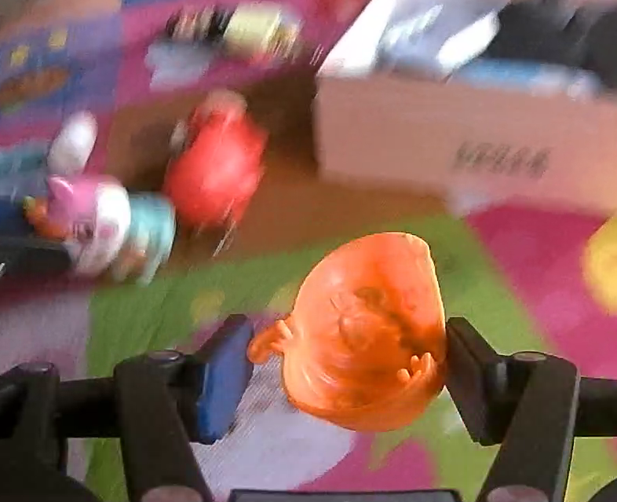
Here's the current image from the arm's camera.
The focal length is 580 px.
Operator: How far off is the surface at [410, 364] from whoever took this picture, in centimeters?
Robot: 12.3 centimeters
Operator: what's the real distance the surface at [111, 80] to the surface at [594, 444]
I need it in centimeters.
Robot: 45.6 centimeters
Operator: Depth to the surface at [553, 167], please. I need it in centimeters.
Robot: 28.3 centimeters
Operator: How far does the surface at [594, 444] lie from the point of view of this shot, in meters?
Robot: 0.194 meters
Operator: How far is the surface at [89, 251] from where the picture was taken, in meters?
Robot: 0.245 meters
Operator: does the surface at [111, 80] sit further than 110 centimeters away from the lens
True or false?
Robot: false
